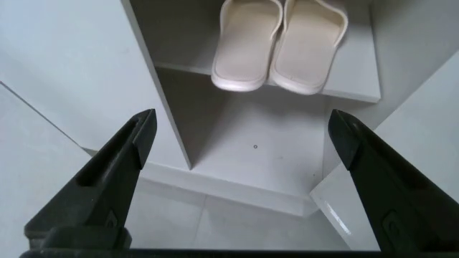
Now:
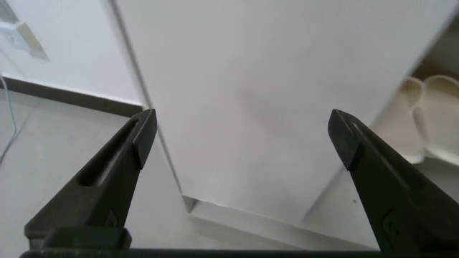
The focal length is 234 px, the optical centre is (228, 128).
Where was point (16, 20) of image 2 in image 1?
out of view
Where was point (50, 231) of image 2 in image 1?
on the gripper
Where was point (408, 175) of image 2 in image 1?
on the gripper
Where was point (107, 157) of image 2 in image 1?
on the gripper
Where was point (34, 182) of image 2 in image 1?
out of view
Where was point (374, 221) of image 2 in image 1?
on the gripper
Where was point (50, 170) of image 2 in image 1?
out of view
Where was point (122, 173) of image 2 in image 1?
on the gripper
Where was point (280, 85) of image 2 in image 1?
out of view
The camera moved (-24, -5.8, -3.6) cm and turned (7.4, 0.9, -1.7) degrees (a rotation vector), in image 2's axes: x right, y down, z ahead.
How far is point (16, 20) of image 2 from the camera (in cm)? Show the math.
In image 1: out of view, so can't triangulate
Depth by eye ≈ 66.5 cm
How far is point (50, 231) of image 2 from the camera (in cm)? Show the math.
In image 1: it moves with the camera, so can't triangulate
Depth by eye ≈ 6.3 cm
